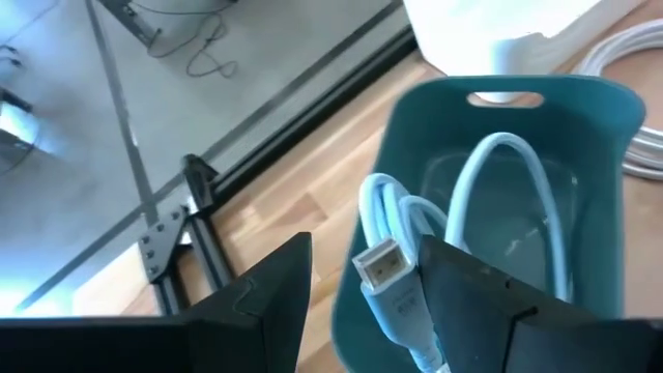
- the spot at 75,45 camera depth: 105.4 in
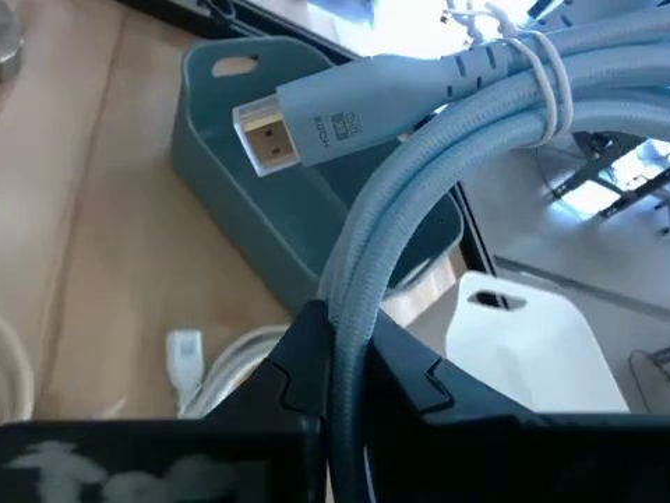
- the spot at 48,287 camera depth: 9.0 in
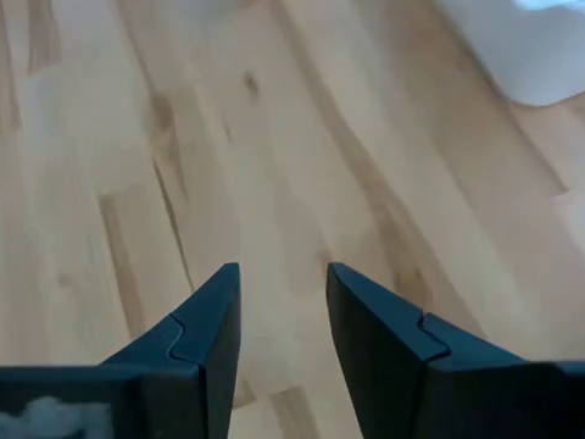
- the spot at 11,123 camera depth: 11.1 in
